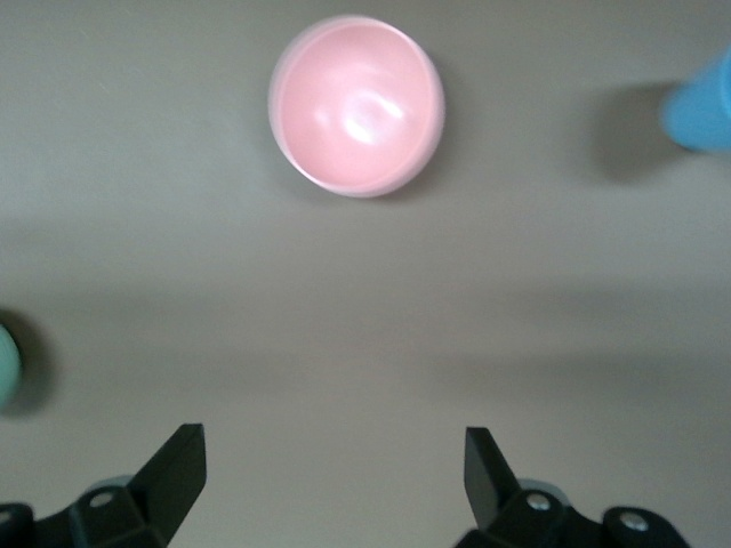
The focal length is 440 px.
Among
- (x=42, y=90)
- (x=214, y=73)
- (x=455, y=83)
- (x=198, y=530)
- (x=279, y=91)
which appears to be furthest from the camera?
(x=198, y=530)

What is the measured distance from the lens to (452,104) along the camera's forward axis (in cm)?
39.4

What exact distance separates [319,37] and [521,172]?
0.680 feet

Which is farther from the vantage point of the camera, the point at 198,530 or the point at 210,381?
the point at 198,530

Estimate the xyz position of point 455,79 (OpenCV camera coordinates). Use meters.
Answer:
(0.077, -0.174, 0.390)

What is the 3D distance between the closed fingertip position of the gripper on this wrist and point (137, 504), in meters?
0.071

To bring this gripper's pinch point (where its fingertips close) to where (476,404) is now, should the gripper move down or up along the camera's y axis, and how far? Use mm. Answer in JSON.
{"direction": "down", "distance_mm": 67}

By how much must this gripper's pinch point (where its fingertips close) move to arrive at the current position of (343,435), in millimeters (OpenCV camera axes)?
(-15, 106, 293)

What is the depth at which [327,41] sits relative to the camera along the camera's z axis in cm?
36.1

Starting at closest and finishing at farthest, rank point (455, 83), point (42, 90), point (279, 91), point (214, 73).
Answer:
point (279, 91), point (455, 83), point (214, 73), point (42, 90)

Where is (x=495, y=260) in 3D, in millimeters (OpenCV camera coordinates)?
(117, -14, 409)

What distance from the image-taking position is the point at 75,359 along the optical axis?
49.0cm

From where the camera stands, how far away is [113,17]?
1.393 feet

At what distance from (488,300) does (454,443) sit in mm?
150

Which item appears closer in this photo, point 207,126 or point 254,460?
point 207,126

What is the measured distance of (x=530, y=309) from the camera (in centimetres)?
41.1

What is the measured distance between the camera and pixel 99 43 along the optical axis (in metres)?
0.431

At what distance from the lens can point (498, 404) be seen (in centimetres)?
42.9

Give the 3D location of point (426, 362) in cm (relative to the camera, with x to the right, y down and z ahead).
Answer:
(5.7, 8.5, 43.3)

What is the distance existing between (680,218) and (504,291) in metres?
0.162

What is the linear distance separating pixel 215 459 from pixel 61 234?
0.966ft

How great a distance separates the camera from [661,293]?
0.393m

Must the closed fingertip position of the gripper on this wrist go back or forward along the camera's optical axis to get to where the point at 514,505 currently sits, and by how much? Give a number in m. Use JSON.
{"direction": "back", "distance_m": 0.060}

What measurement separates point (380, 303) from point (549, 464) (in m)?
0.230

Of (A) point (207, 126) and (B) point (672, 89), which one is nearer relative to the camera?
(B) point (672, 89)

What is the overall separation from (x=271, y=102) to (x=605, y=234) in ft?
1.083

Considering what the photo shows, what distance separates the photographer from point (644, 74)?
1.207 ft
